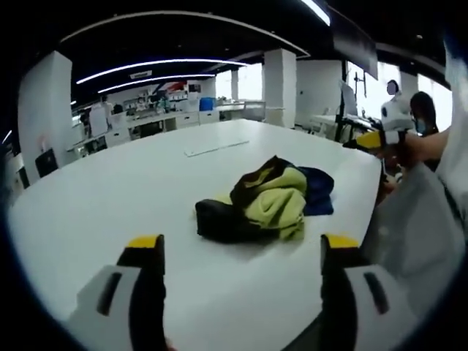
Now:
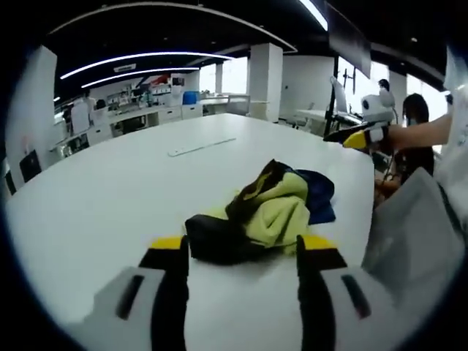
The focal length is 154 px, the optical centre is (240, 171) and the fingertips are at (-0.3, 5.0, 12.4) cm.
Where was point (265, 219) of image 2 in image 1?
[263, 204]
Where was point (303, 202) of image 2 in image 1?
[301, 194]
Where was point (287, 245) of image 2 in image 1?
[282, 228]
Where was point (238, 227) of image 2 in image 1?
[239, 210]
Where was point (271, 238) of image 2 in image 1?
[266, 218]
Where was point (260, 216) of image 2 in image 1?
[259, 201]
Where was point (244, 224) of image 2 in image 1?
[244, 207]
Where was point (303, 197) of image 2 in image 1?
[302, 190]
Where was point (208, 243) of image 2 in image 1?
[213, 222]
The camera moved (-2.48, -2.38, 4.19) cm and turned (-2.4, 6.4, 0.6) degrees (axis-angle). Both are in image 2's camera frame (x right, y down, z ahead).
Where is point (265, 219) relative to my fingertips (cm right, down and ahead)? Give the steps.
In image 1: (263, 204)
Lens distortion: small
Corrected for the turn = (263, 204) rotated by (2.4, -6.4, -0.6) degrees = (246, 197)
Disparity in y = 197 - 219 = -22 px
Pixels from centre = 197 - 171 = 26 px
Depth = (focal length * move down - pixels from centre * move ahead) / disparity = (154 * (-2.38) - 26 * 4.19) / (-22) = (-366.52 - 108.94) / (-22) = -475.46 / (-22) = 21.6 cm
Right of the camera ~ 3.7 cm
Down from the camera ~ 7.0 cm
From the fingertips = (right, down, depth) - fingertips = (3.7, 7.0, 21.6) - (-0.3, 5.0, 12.4) = (4.0, 2.0, 9.2) cm
If I closed now, would that point be between the fingertips? no
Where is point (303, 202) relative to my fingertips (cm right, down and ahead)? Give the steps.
In image 1: (301, 194)
Lens distortion: small
Corrected for the turn = (301, 194) rotated by (2.4, -6.4, -0.6) degrees = (282, 186)
Disparity in x = 282 - 303 = -21 px
Pixels from centre = 282 - 240 = 42 px
Depth = (focal length * move right - pixels from centre * move ahead) / disparity = (154 * (-2.48) - 42 * 4.19) / (-21) = (-381.92 - 175.98) / (-21) = -557.9 / (-21) = 26.6 cm
Right of the camera ~ 11.8 cm
Down from the camera ~ 5.8 cm
From the fingertips = (right, down, depth) - fingertips = (11.8, 5.8, 26.6) - (-0.3, 5.0, 12.4) = (12.1, 0.8, 14.2) cm
If I closed now, would that point be between the fingertips? no
